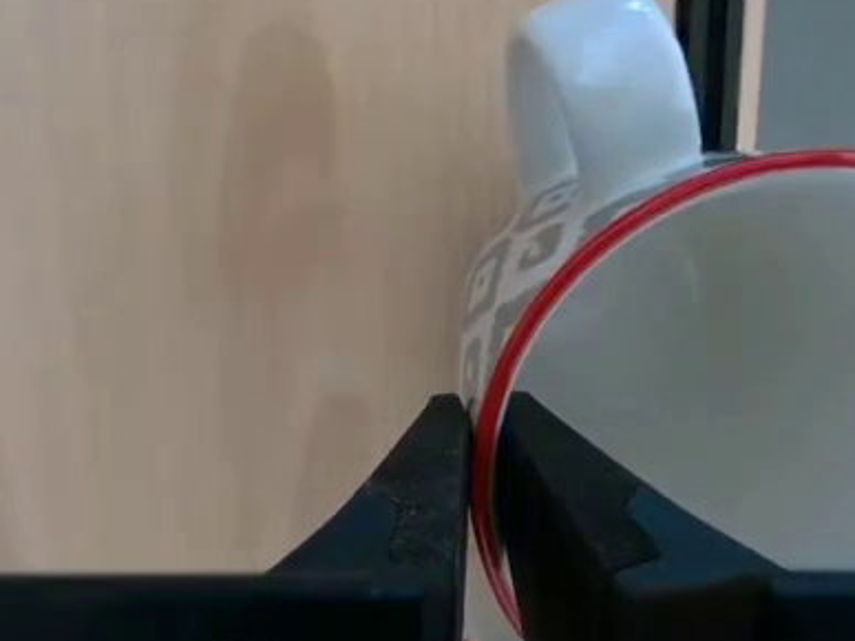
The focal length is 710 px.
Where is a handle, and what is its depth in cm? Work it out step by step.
Location: (604, 113)
Edge pixels: (508, 103), (688, 79)
Span in pixels = sqrt((688 - 508)**2 + (103 - 79)**2) = 182 px
Actual span ~ 3.0 cm
Distance = focal length * actual span / span in pixels = 710 * 3.0 / 182 = 11.7 cm
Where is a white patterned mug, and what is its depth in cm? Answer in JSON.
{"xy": [789, 319], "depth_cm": 12.3}
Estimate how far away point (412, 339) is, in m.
0.201
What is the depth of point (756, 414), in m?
0.129
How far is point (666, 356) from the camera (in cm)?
12.8
